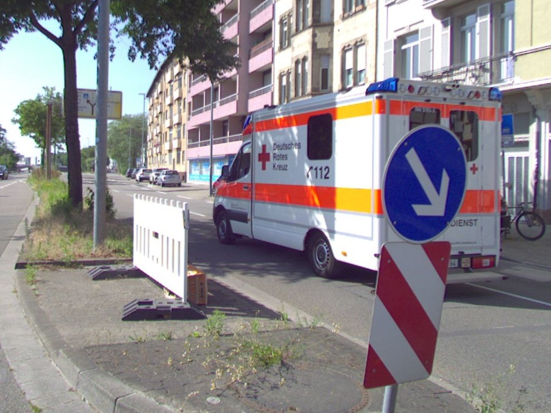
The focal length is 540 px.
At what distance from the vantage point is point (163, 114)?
229ft

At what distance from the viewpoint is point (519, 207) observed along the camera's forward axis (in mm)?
21106

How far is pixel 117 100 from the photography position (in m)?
39.7

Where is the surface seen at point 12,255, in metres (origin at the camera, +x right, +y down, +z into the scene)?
(-4.57, 0.86, 8.86)

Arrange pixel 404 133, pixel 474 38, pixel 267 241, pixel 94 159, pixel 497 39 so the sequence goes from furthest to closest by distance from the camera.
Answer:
pixel 474 38 > pixel 497 39 > pixel 267 241 > pixel 94 159 > pixel 404 133

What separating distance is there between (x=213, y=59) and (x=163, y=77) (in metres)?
58.1

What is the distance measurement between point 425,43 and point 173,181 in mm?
26896

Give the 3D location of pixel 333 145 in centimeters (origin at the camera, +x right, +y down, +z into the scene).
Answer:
(78, -83, 761)

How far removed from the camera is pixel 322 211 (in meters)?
7.98

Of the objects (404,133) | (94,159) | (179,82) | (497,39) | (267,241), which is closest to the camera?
(404,133)

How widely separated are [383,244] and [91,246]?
16.1 feet

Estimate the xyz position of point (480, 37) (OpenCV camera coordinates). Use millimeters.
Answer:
(6775, -5560, 18957)

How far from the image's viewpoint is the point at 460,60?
20.2m

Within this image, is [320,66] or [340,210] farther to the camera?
[320,66]

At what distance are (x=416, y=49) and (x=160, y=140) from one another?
5539cm

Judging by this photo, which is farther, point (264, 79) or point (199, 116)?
point (199, 116)

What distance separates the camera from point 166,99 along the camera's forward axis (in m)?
68.3

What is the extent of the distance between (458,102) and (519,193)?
19979 millimetres

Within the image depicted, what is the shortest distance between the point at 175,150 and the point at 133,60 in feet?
147

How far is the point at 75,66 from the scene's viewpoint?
14131 mm

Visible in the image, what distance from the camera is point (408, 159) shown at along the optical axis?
267 cm

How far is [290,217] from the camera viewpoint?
883 cm
